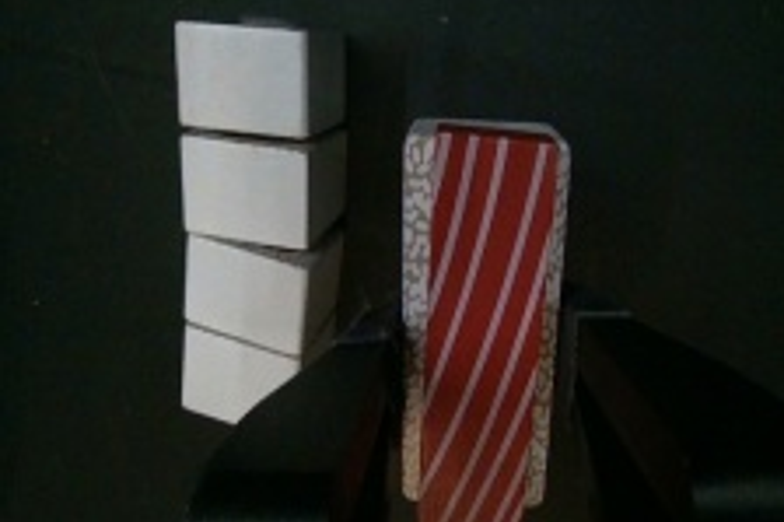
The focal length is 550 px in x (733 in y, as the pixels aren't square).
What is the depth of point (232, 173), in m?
0.144
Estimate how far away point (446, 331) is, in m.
0.121
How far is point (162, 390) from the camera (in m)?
0.201
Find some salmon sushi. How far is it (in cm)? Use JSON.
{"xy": [488, 327], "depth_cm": 12.0}
